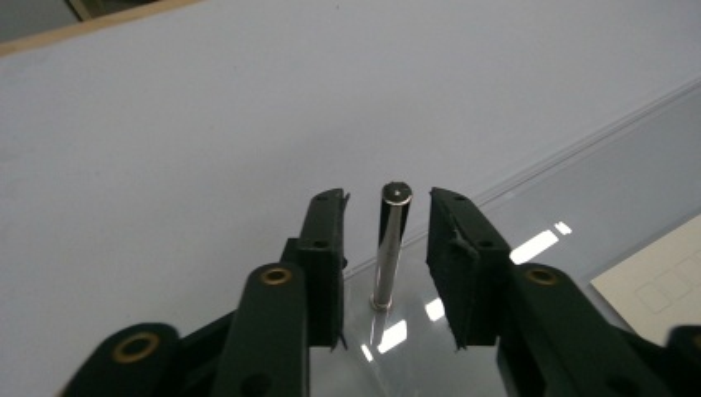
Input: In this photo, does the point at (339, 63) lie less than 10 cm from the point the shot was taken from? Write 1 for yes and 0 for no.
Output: 0
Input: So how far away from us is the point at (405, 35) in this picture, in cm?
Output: ~22.0 cm
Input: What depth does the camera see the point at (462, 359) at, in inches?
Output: ~4.6 in
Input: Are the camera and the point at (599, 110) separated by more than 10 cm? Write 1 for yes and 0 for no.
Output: 1
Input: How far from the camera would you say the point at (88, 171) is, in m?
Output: ~0.167 m
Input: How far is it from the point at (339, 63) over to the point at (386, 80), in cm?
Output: ~3.0 cm
